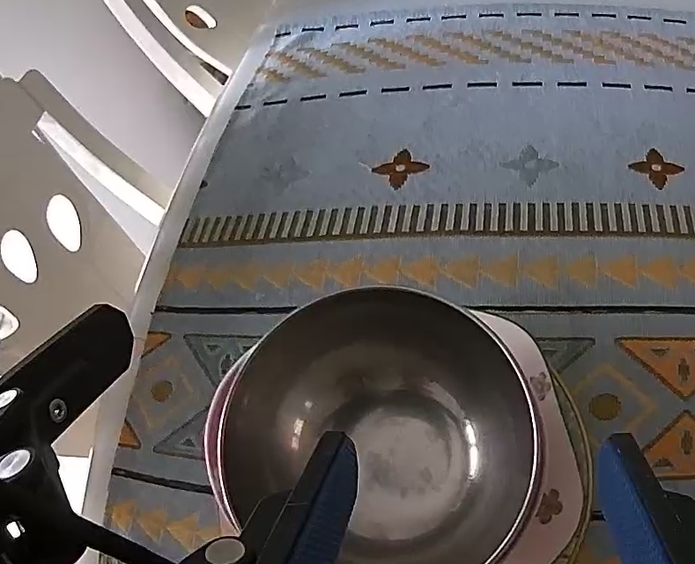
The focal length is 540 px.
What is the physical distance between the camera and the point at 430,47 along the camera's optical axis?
0.502 m

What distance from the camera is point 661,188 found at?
34.5 cm

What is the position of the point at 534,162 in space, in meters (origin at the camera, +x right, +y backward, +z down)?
(0.139, -0.388, -0.093)

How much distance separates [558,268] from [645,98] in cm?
20.0

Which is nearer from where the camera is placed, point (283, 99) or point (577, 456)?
point (577, 456)

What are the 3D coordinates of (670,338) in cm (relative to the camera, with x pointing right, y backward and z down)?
(19.6, -28.8, 3.4)

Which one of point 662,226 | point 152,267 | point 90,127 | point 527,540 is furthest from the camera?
point 90,127

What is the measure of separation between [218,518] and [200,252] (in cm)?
21.0

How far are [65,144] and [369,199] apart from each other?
0.311 metres

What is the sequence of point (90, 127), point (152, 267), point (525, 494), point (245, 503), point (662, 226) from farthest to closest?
point (90, 127) → point (152, 267) → point (662, 226) → point (245, 503) → point (525, 494)

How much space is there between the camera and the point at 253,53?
580mm

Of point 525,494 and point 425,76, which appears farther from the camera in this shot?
point 425,76

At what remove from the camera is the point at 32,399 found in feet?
0.323

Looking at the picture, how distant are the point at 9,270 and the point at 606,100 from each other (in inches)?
21.29

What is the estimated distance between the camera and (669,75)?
0.406m

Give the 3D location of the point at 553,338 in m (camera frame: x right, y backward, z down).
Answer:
(0.125, -0.312, 0.034)

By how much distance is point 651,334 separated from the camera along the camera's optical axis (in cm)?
29.3

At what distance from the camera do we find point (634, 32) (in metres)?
0.448

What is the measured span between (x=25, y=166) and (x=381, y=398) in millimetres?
415

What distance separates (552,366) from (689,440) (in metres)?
0.094

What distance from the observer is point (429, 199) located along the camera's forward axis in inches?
15.55

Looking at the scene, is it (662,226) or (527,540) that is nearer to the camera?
(527,540)

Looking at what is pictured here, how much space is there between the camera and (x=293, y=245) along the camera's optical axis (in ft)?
1.338
